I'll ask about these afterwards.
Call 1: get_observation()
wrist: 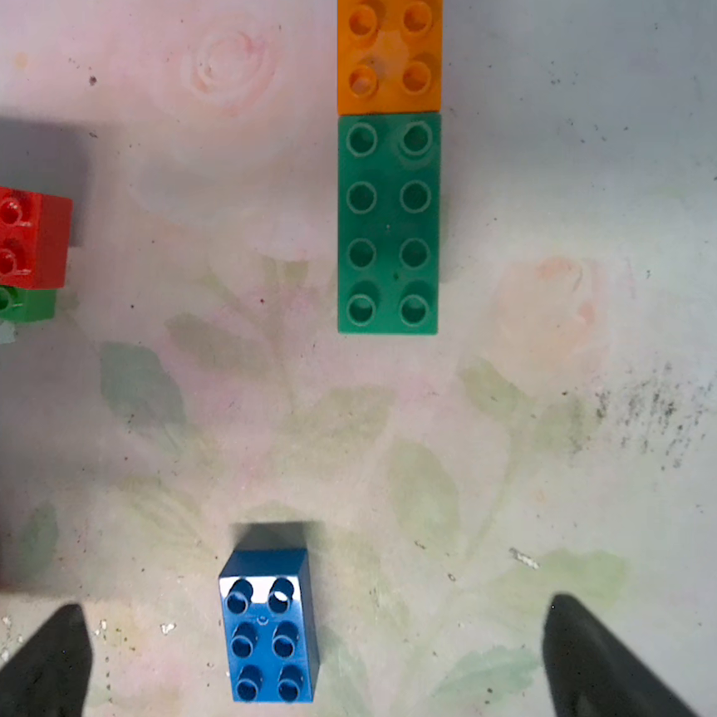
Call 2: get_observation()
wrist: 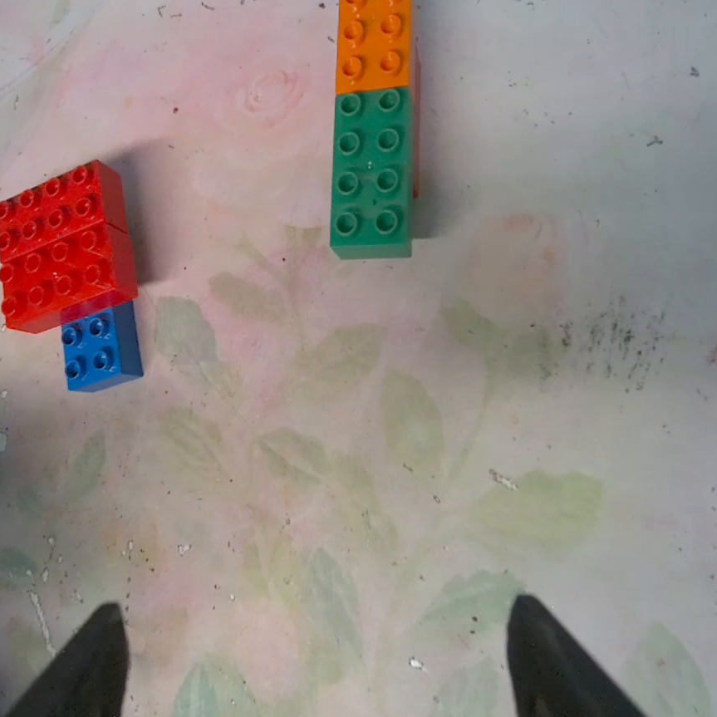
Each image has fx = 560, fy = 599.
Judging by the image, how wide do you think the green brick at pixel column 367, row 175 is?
1.3 in
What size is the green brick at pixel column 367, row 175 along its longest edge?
2.6 in
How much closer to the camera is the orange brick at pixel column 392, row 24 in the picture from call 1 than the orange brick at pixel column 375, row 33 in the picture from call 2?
2.8 in
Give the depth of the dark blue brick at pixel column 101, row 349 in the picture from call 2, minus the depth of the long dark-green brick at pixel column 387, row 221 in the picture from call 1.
4.0 in
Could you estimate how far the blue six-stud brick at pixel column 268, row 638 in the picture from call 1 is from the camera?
8.4 in
